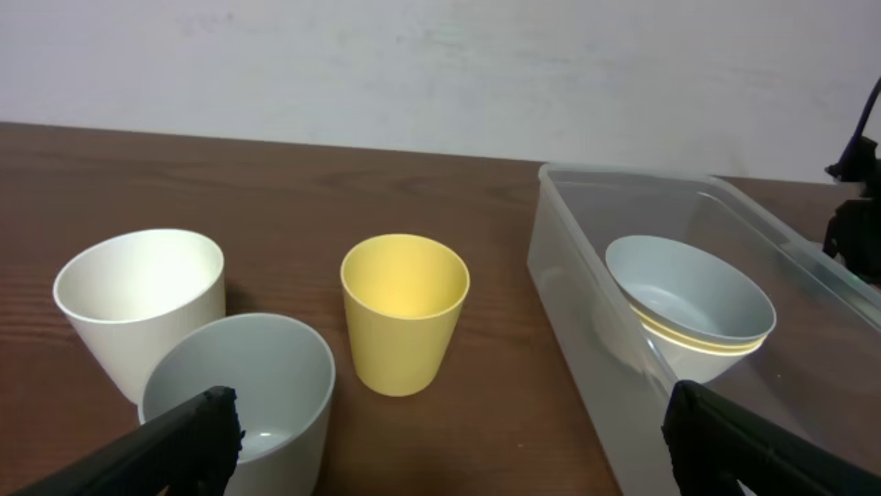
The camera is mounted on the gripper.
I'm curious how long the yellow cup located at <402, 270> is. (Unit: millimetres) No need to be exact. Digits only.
103
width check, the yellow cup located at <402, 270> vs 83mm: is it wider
no
